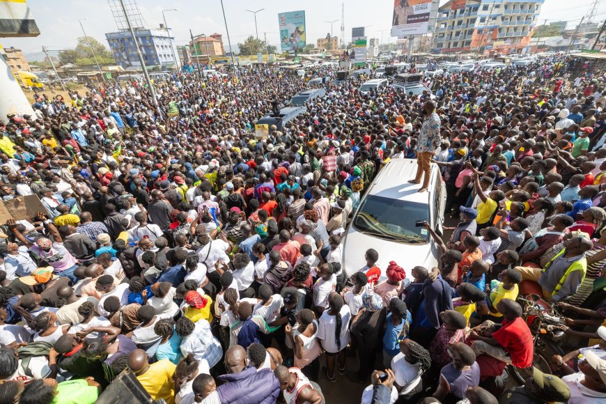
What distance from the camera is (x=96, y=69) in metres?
55.6

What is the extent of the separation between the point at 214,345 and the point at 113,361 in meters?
0.97

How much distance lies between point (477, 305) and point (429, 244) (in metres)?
1.13

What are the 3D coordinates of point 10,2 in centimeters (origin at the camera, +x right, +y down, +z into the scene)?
(-1479, -1010, 1320)

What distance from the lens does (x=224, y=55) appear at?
76.1 metres

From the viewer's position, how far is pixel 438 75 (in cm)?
2359

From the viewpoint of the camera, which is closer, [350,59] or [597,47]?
[350,59]

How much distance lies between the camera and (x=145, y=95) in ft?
68.8

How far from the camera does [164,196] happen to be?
5.75 metres

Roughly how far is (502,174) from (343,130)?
4.97 metres

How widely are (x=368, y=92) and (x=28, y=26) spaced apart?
20.0 metres

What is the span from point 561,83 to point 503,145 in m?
16.4

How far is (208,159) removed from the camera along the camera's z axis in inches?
316

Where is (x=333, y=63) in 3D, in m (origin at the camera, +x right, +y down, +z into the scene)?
(5.16, -23.12, 43.38)

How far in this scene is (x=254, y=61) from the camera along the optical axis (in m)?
54.2

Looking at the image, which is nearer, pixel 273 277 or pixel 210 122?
pixel 273 277

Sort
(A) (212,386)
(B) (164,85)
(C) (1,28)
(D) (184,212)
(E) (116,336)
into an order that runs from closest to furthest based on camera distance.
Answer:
(A) (212,386), (E) (116,336), (D) (184,212), (C) (1,28), (B) (164,85)

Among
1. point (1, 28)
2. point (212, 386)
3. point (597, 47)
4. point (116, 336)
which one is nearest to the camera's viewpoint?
point (212, 386)

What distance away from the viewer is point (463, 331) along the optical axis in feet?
8.82

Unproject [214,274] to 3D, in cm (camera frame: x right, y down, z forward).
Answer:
(-138, 112, 404)

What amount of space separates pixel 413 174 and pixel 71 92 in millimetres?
28249

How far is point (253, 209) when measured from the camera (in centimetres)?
528

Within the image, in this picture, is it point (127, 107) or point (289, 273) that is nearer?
point (289, 273)
